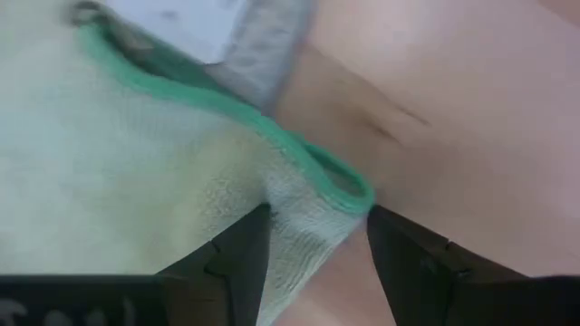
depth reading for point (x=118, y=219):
13.4 cm
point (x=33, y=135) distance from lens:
13.4 cm
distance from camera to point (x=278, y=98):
10.8 cm
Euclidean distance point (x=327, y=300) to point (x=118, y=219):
10.0 cm
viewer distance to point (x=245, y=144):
10.7 cm
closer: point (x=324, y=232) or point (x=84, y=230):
point (x=324, y=232)
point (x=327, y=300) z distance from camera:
12.1 cm
